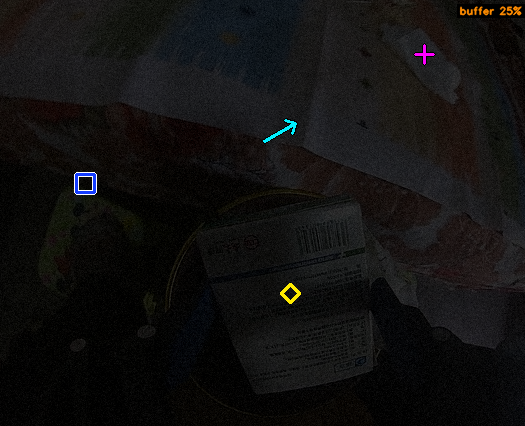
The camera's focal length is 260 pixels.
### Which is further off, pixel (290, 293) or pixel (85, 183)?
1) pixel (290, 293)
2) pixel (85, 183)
2)

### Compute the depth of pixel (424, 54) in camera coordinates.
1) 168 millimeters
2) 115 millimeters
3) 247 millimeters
3)

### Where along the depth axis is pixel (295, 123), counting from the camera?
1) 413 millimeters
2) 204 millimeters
2)

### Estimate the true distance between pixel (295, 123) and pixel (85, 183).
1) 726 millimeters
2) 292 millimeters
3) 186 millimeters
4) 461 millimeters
4)

